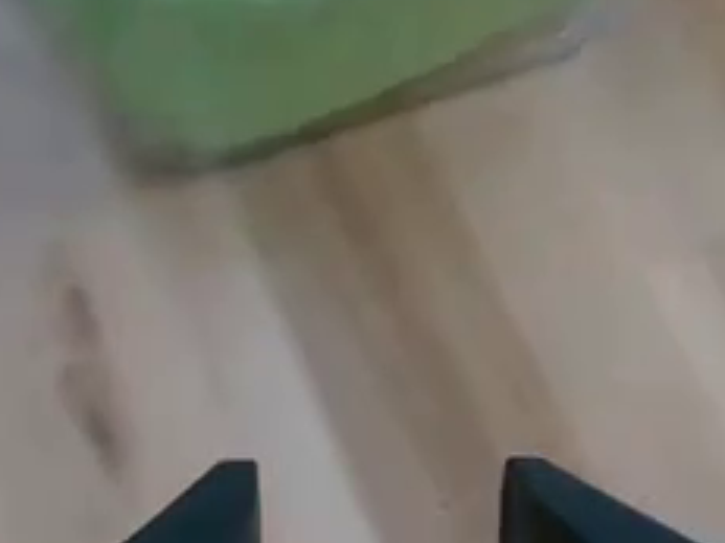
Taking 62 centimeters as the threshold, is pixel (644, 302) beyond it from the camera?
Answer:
no
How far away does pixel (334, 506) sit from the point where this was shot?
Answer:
23.9 centimeters
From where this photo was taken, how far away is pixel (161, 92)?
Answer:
23.5 centimeters
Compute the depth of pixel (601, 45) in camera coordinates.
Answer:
28.9 centimeters
